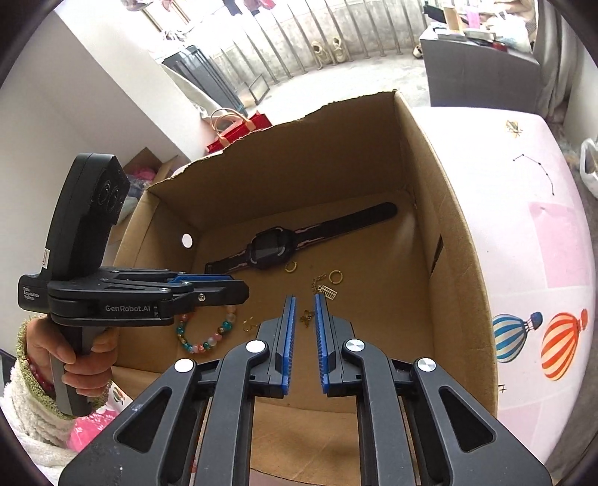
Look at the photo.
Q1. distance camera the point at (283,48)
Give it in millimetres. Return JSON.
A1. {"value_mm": 1316}

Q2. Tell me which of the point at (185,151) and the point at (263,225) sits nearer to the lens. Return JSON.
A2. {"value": "point at (263,225)"}

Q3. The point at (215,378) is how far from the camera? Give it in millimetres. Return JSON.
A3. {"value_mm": 65}

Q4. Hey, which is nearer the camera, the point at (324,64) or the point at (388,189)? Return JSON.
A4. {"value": "point at (388,189)"}

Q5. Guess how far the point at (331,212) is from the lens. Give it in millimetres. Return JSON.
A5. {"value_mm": 228}

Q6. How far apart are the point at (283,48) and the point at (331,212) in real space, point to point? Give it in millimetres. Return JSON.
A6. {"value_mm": 1880}

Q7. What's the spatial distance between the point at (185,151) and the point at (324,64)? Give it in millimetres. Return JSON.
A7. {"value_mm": 1345}

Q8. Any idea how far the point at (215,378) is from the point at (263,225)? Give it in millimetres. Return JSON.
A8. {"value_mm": 202}

